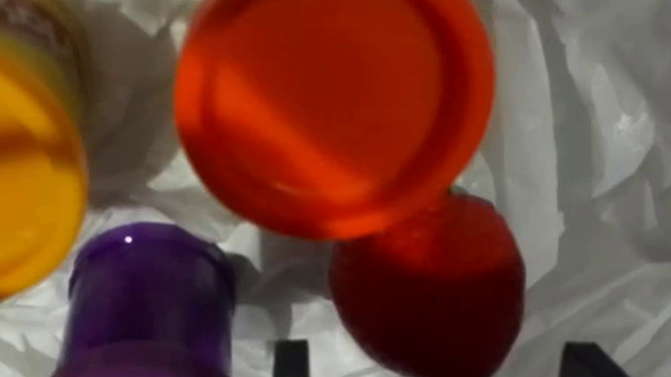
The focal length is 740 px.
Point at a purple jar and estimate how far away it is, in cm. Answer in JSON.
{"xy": [144, 367], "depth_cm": 15.5}
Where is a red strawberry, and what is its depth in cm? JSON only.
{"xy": [427, 279], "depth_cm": 15.4}
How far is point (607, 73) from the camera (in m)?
0.158
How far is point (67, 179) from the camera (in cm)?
12.3
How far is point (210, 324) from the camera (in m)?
0.175
